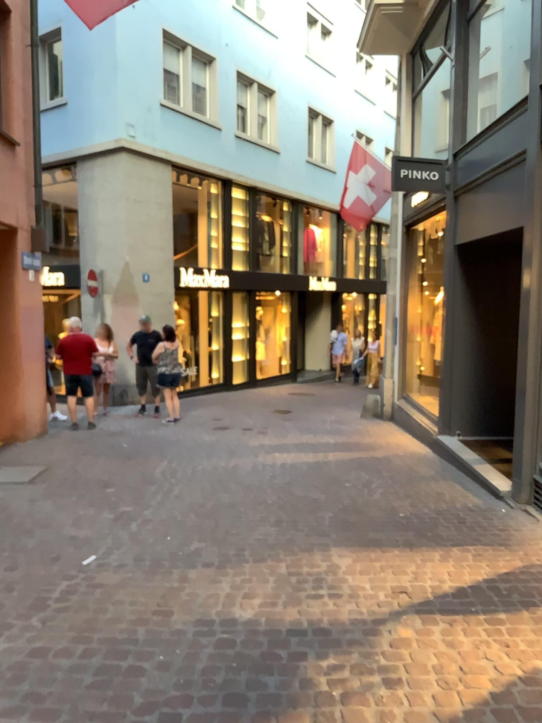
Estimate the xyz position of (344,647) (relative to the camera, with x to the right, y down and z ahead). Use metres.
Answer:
(0.32, 1.27, 2.64)

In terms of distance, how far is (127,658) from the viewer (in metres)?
2.56

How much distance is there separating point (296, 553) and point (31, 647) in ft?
5.64

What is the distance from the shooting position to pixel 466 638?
271cm

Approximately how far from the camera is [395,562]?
368 cm

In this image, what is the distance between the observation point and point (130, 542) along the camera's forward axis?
4074mm

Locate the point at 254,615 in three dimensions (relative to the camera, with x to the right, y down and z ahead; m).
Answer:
(-0.08, 1.27, 2.97)

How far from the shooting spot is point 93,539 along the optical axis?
4109 millimetres

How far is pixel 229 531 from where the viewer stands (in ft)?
14.3

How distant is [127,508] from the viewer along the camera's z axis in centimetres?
488

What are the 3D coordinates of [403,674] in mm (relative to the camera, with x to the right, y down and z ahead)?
(528, 1267, 2410)

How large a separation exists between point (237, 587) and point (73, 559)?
43.1 inches

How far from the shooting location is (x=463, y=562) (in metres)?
3.67

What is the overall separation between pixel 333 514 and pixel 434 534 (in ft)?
2.77

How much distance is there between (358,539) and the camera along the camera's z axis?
4.13m
